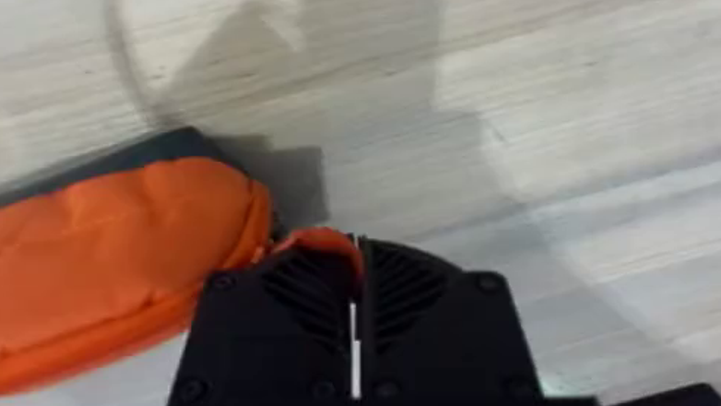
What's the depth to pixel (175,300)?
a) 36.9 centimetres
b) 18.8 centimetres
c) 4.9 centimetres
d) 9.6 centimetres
b)

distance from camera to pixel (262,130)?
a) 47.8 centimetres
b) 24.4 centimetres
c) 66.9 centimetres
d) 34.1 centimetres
b)

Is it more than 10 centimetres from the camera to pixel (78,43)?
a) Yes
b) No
a)

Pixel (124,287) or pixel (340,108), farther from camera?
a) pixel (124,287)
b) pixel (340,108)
b)

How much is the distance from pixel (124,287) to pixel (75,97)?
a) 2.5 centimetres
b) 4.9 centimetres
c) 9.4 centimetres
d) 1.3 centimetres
c)

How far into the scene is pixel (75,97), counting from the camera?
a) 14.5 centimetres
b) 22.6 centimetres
b)

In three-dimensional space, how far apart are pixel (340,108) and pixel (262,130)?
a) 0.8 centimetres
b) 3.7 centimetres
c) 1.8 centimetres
b)

